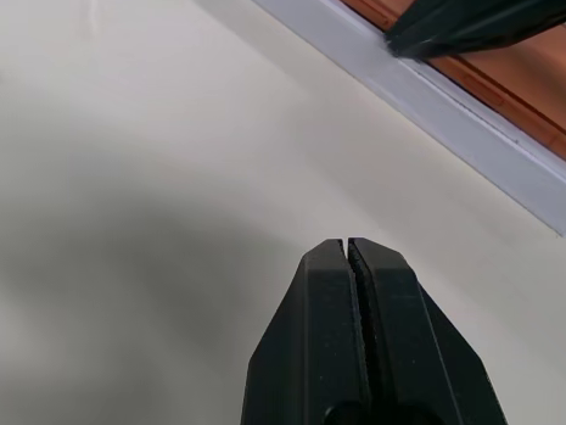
est. distance the spot at x=312, y=165 to the spot at x=247, y=175 (m) ... 0.026
Euclidean the spot at x=543, y=233–the spot at x=272, y=143 (m) ... 0.113
the spot at x=500, y=238 distance to camera (m) ... 0.182
the spot at x=362, y=340 observed depth (m) ... 0.065
range to the spot at x=247, y=175 (m) ... 0.169
the spot at x=272, y=143 depth (m) ... 0.181
